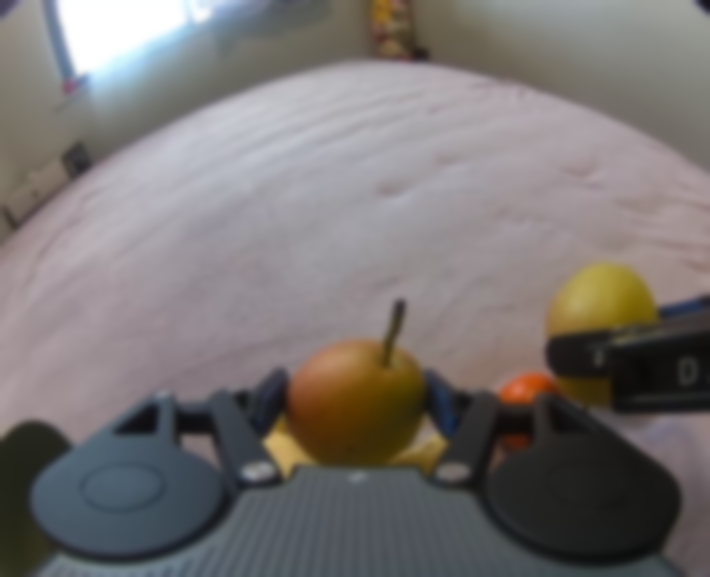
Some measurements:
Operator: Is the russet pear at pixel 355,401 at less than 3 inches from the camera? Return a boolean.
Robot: false
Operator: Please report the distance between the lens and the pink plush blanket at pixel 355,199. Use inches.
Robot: Looking through the camera, the pink plush blanket at pixel 355,199 is about 14.8 inches away.
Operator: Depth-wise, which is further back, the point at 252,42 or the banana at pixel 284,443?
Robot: Of the two, the point at 252,42 and the banana at pixel 284,443, the farther is the point at 252,42.
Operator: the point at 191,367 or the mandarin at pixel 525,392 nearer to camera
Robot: Comparing the point at 191,367 with the mandarin at pixel 525,392, the nearer to the camera is the mandarin at pixel 525,392.
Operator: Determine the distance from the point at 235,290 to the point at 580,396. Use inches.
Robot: distance from the point at 235,290 to the point at 580,396 is roughly 11.6 inches
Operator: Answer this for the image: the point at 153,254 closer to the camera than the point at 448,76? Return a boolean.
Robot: true
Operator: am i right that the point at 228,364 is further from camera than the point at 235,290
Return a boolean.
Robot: false
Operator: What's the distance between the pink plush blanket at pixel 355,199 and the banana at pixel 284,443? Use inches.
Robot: The distance of the pink plush blanket at pixel 355,199 from the banana at pixel 284,443 is about 11.1 inches.
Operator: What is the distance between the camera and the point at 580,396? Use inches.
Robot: Relative to the camera, the point at 580,396 sits at a depth of 4.8 inches.
